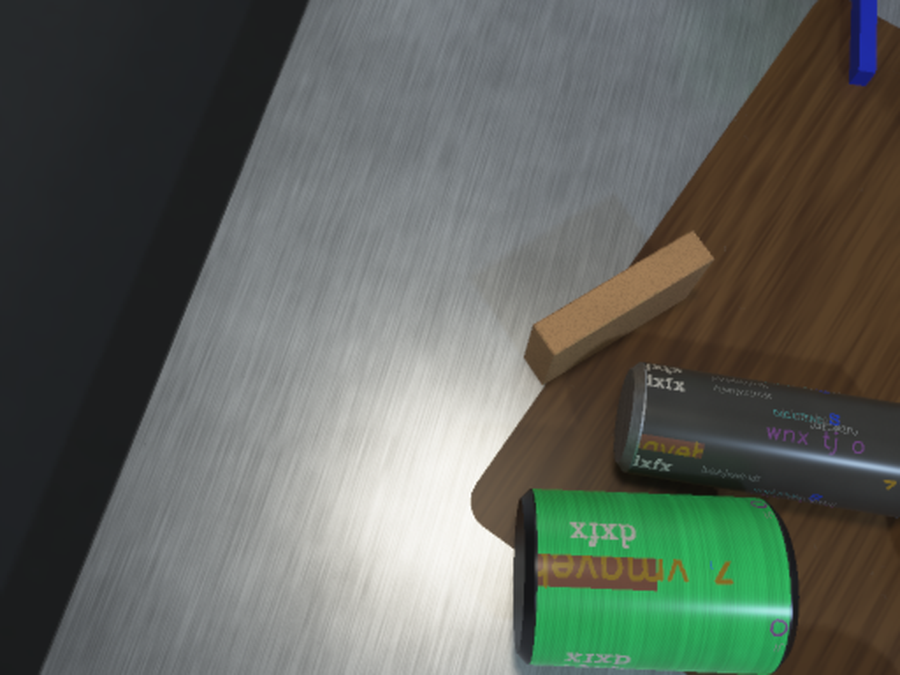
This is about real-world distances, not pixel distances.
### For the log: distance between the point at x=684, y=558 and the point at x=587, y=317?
About 11.4 centimetres

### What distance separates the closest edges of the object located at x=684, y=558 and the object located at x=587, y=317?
About 5.8 centimetres

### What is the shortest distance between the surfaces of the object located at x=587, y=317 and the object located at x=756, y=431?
About 1.9 centimetres

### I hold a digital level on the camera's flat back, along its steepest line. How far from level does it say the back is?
About 18°

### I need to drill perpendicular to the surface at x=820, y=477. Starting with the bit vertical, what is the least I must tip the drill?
About 45°

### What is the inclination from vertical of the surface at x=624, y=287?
About 90°

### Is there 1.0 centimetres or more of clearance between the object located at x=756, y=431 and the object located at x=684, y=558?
Nope

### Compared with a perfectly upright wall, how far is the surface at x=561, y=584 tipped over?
About 82°

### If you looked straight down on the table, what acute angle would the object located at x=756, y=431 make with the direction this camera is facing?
About 81°

